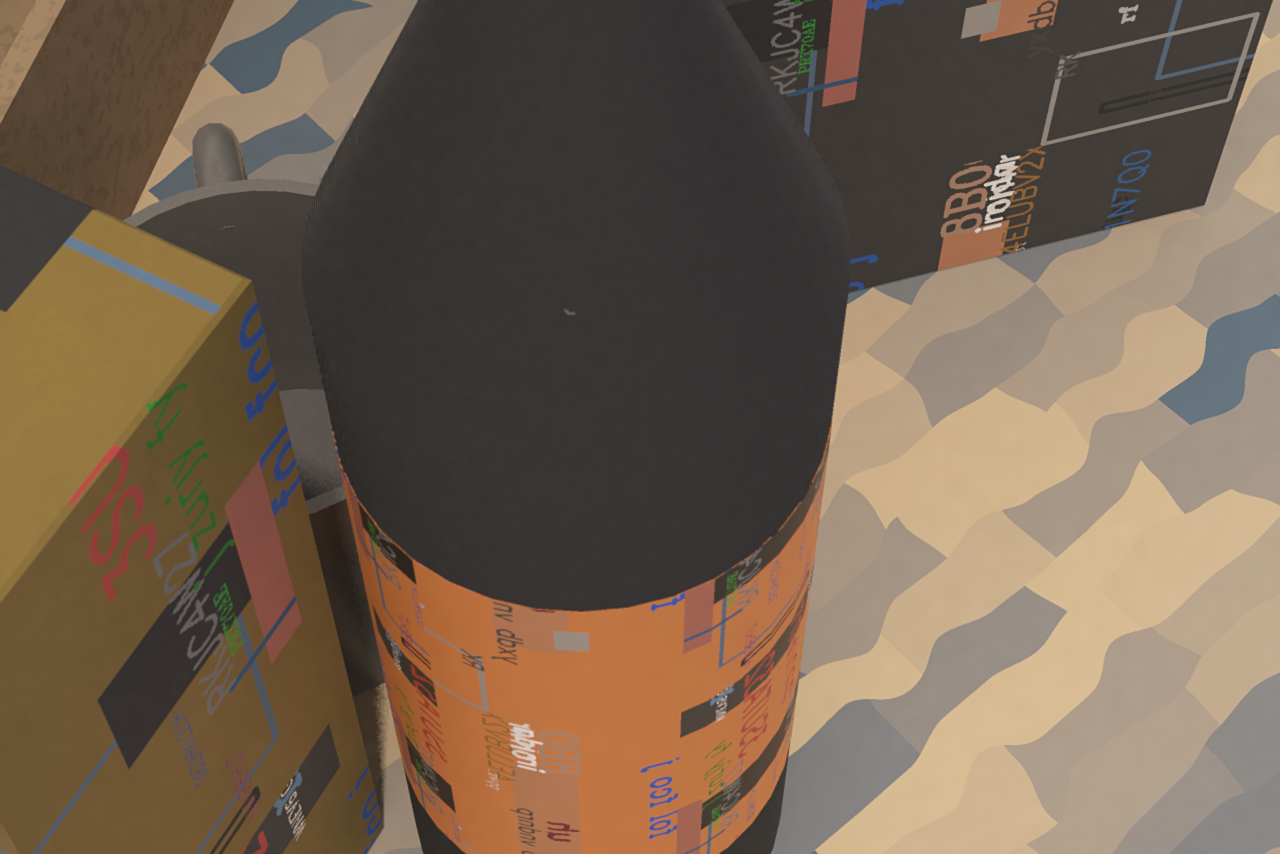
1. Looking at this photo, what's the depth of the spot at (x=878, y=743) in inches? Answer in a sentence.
I'd say 18.9 inches.
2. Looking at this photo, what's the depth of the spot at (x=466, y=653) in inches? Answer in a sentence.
I'd say 13.7 inches.
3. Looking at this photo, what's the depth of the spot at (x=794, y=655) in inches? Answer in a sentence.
I'd say 15.3 inches.
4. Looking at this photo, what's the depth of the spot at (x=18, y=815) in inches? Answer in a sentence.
I'd say 12.3 inches.
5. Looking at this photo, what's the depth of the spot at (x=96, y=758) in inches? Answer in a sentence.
I'd say 12.9 inches.
